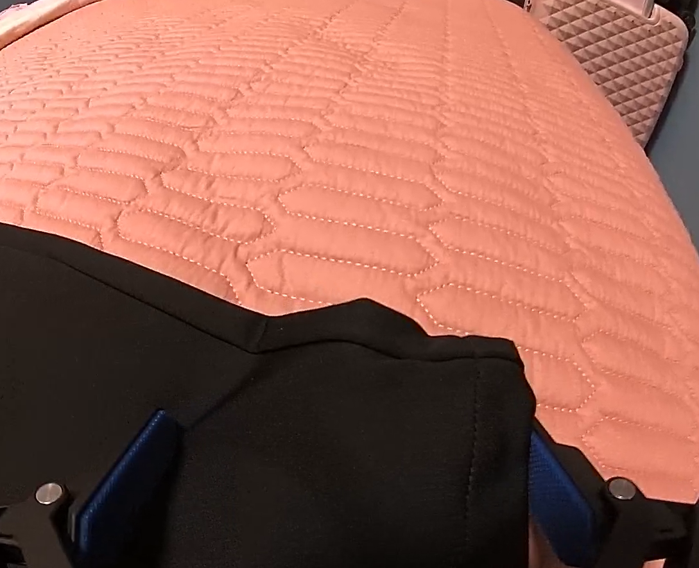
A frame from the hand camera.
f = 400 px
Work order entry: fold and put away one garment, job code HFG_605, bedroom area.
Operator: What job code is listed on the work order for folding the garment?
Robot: HFG_605
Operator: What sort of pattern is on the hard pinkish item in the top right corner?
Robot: A quilted diamond pattern
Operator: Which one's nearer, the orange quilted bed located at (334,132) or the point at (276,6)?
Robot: orange quilted bed located at (334,132)
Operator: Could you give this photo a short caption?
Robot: Black garment on a quilted bedspread
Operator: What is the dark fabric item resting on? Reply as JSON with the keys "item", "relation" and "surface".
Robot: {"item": "black garment", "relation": "on", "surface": "quilted bedspread"}
